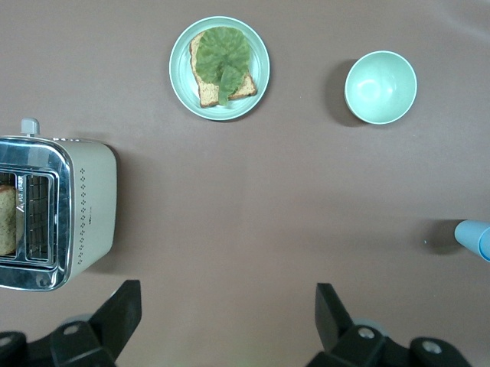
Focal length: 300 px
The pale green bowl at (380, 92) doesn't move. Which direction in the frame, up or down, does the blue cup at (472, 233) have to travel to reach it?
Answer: up
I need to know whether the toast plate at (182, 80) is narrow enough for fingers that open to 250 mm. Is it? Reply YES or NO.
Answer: YES
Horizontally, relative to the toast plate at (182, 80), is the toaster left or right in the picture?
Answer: left
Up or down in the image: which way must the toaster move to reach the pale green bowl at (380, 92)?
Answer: up
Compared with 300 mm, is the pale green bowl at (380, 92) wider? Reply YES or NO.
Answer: NO
